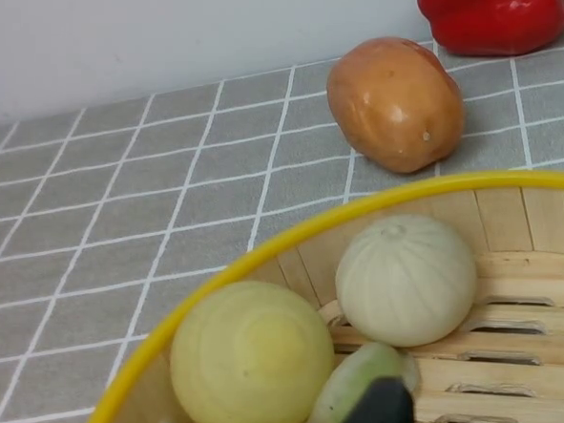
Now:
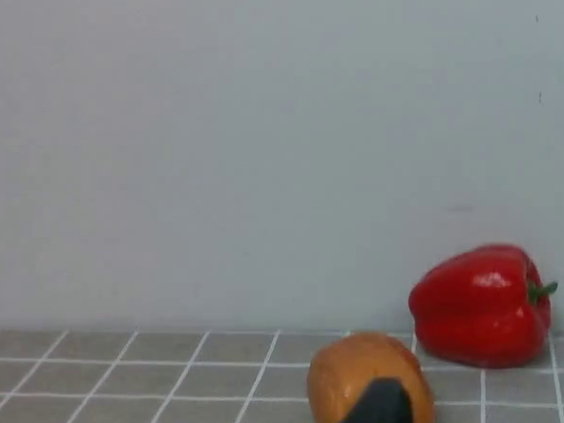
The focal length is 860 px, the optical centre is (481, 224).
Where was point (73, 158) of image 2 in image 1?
out of view
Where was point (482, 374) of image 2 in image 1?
[511, 62]
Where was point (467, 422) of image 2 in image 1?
[503, 111]
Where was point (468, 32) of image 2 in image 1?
out of view
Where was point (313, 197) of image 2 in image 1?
out of view
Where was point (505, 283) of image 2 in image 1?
out of view
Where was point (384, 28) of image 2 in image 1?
out of view
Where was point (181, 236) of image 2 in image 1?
out of view
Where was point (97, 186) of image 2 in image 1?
out of view
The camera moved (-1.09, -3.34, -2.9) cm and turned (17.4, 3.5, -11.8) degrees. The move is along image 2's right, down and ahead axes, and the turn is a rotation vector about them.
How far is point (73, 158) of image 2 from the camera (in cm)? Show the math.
Match in image 1: out of view, so can't triangulate
Estimated depth ≈ 56.2 cm
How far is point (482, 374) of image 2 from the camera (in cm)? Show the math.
Match in image 1: (511, 62)
Lens distortion: small
Without the rotation = (511, 62) rotated by (-17.4, -3.5, 11.8) degrees = (464, 328)
Parallax in y = 328 - 374 = -46 px
Pixels from centre = 328 - 224 = 104 px
Depth = (focal length * move down - pixels from centre * move ahead) / parallax = (860 * (-3.34) - 104 * (-2.9)) / (-46) = (-2872.4 - (-301.6)) / (-46) = -2570.8 / (-46) = 55.9 cm
